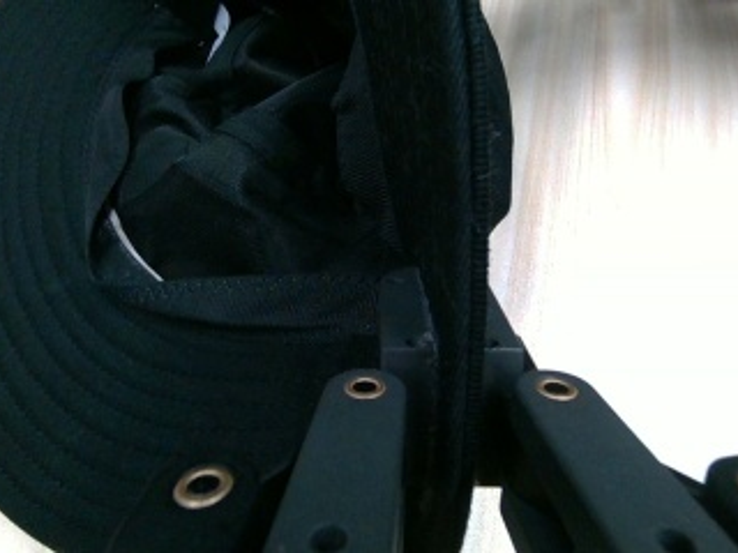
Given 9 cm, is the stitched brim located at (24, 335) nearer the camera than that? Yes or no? no
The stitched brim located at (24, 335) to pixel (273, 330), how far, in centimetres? 8.7 cm
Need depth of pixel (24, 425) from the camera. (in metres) 0.163 m
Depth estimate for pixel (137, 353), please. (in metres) 0.174 m
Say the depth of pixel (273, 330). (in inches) 6.9 in
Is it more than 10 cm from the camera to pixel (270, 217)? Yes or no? yes
